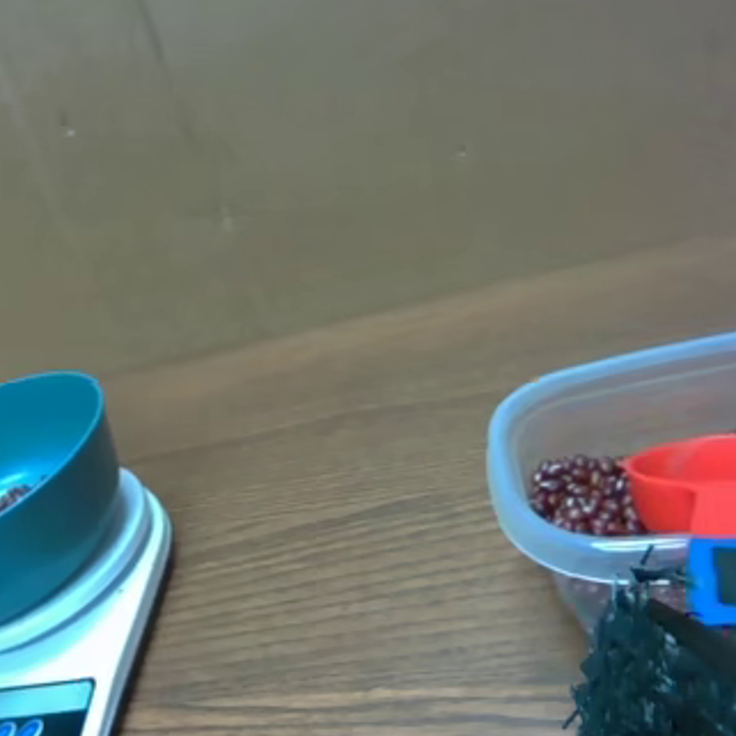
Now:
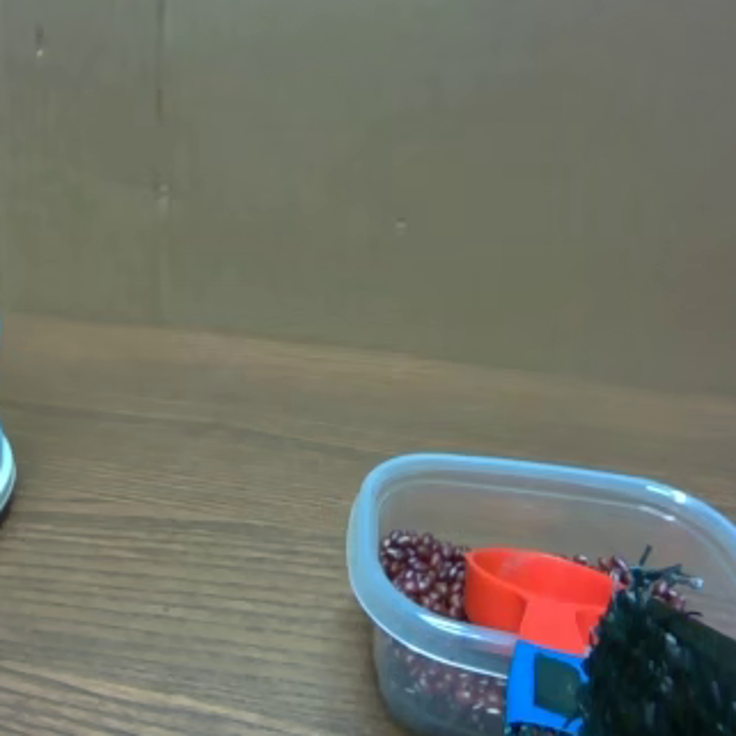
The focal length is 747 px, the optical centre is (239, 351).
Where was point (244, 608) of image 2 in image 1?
[419, 585]
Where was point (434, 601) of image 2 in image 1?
[607, 522]
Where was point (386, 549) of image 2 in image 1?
[538, 483]
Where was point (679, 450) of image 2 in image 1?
out of view
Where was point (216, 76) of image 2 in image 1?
[230, 88]
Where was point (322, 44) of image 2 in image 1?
[316, 15]
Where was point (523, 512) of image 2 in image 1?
[676, 400]
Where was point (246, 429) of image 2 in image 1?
[375, 410]
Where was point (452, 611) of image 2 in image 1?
[629, 525]
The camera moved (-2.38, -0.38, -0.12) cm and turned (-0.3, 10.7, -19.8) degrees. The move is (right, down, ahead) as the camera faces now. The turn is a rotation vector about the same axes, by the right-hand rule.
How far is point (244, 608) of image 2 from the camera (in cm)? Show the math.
Same point in image 1: (419, 585)
Lens distortion: small
Without the rotation = (419, 585) rotated by (0.3, -10.7, 19.8) degrees = (192, 600)
Parallax in x = 192 - 244 = -52 px
Pixels from centre = 192 - 239 = -47 px
Depth = (focal length · move right - pixels from centre · move ahead) / parallax = (747 · (-2.38) - (-47) · (-0.12)) / (-52) = (-1777.86 - 5.64) / (-52) = -1783.5 / (-52) = 34.3 cm
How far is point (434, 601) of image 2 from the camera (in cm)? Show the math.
Same point in image 1: (607, 522)
Lens distortion: small
Without the rotation = (607, 522) rotated by (0.3, -10.7, 19.8) degrees = (377, 592)
Parallax in x = 377 - 434 = -57 px
Pixels from centre = 377 - 239 = 138 px
Depth = (focal length · move right - pixels from centre · move ahead) / parallax = (747 · (-2.38) - 138 · (-0.12)) / (-57) = (-1777.86 - (-16.56)) / (-57) = -1761.3 / (-57) = 30.9 cm
